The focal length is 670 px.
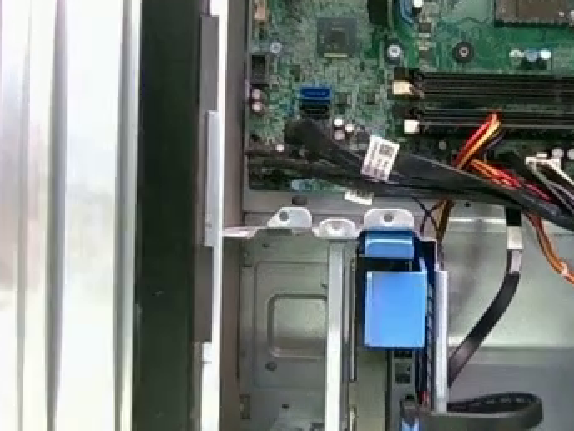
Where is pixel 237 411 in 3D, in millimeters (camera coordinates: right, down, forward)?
(-26, 107, 369)

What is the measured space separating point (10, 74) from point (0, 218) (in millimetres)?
84

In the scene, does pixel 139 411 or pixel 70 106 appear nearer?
pixel 139 411

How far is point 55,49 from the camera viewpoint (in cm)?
40.7

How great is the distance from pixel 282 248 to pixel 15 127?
0.172 metres

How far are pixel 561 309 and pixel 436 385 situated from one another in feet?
0.567

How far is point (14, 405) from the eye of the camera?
0.410 meters

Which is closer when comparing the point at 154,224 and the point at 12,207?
the point at 154,224

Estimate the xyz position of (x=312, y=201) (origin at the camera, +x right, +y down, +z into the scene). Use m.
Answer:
(0.016, -0.008, 0.380)

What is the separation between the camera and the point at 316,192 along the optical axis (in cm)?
37.8

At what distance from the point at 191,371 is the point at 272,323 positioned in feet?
0.549

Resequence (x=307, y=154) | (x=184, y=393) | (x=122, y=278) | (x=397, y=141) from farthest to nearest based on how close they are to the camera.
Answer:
(x=122, y=278) > (x=397, y=141) > (x=307, y=154) > (x=184, y=393)

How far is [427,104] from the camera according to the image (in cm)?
35.6

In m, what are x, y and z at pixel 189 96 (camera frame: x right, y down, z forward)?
(-0.031, -0.038, 0.219)

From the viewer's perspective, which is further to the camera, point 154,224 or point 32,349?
point 32,349

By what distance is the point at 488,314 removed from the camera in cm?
32.7

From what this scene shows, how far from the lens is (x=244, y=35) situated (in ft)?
1.215

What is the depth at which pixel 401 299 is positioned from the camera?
0.227m

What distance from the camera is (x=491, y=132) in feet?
0.964

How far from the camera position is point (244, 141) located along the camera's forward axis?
0.370 m

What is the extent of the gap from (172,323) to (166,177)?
0.046m

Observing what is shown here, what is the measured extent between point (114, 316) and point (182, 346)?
195 mm

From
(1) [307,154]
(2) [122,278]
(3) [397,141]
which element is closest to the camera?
(1) [307,154]
